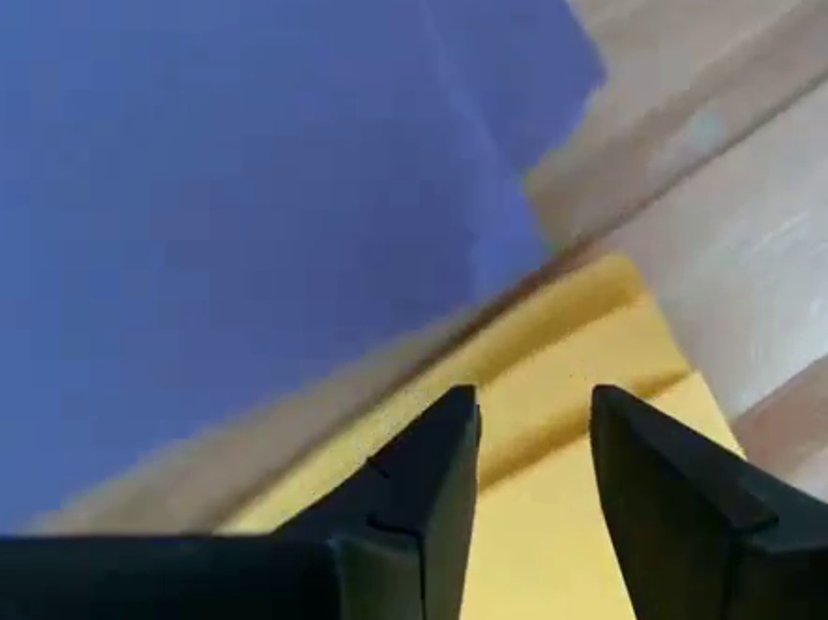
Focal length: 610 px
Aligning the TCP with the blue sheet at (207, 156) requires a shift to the left.
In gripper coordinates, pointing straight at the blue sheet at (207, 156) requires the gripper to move up.
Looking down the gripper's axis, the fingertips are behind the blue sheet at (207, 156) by 0.6 centimeters.
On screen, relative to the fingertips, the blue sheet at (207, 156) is higher.
